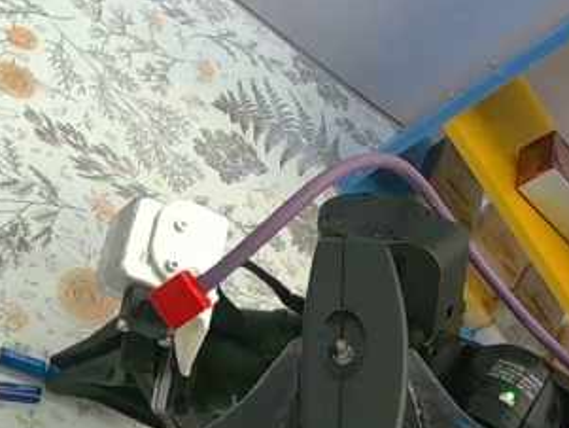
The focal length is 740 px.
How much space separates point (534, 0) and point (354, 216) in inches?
19.95

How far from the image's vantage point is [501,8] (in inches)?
29.80

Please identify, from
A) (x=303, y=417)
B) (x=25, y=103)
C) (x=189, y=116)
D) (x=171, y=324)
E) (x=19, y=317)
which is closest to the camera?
(x=303, y=417)

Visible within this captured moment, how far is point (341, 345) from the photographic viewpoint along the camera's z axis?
92 millimetres

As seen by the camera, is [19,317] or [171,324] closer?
[171,324]

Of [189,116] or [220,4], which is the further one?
[220,4]

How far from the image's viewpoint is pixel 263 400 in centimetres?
10.9

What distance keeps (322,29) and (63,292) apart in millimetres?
439

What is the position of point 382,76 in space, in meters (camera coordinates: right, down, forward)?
(0.112, -0.153, 0.839)

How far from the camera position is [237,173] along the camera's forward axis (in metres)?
0.638

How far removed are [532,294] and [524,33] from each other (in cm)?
27.5

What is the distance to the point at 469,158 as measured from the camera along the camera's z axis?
2.076ft

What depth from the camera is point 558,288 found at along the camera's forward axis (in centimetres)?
63.5

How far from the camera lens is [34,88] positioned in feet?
1.781

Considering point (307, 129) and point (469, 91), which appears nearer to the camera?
point (469, 91)

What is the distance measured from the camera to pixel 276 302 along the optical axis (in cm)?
59.8

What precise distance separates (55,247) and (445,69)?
0.496 m

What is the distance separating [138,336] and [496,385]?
170mm

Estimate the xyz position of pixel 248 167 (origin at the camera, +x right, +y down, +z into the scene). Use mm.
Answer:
(-29, -39, 651)

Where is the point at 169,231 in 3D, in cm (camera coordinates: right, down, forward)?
(-4.8, 0.8, 31.9)

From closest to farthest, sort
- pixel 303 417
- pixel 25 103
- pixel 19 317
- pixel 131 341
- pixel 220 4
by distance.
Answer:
pixel 303 417 < pixel 131 341 < pixel 19 317 < pixel 25 103 < pixel 220 4

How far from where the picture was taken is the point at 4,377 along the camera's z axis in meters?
0.432

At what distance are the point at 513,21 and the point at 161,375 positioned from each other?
580mm
